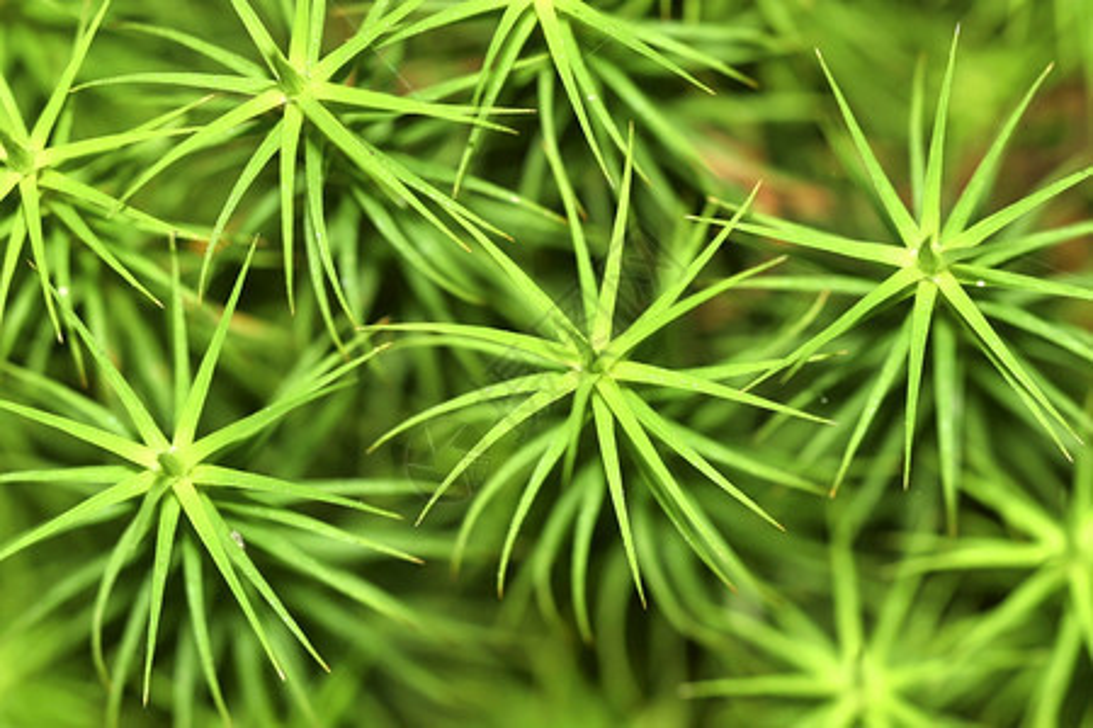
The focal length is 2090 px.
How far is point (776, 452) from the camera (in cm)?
8.7
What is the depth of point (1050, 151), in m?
0.094
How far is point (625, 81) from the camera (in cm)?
8.3
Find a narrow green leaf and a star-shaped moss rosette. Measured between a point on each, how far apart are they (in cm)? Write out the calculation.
Narrow green leaf: pixel (613, 258), depth ≈ 7.6 cm
Star-shaped moss rosette: pixel (596, 394), depth ≈ 7.5 cm
Offset in the image plane ≈ 0.5 cm
Depth offset = 7.6 - 7.5 = 0.1 cm
Straight-line distance = sqrt(offset in the image plane^2 + depth offset^2) = sqrt(0.5^2 + 0.1^2) = 0.5 cm
